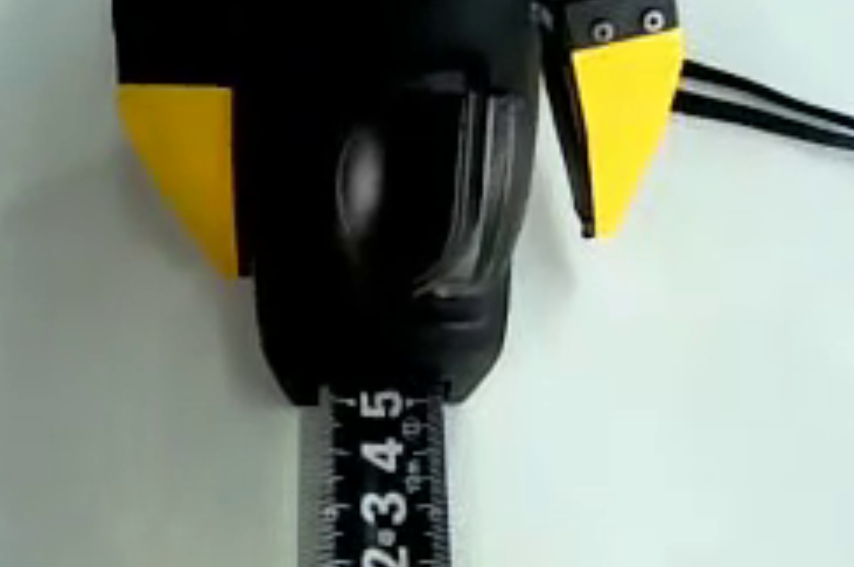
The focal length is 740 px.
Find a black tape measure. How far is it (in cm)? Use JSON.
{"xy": [379, 565], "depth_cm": 12.1}
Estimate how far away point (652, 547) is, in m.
0.133
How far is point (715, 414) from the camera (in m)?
0.146
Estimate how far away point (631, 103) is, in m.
0.124
